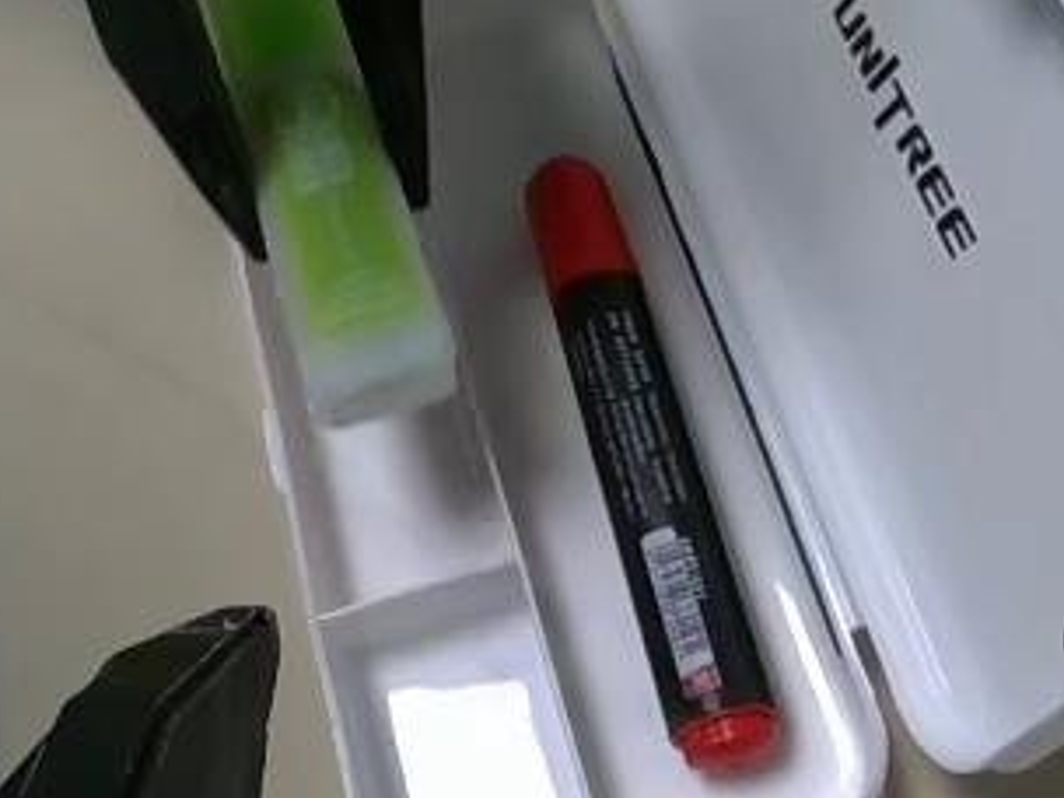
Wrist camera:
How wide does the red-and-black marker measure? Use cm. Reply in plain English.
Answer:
1.6 centimetres
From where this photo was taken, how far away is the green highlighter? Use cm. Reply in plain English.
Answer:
I'd estimate 21.7 centimetres.
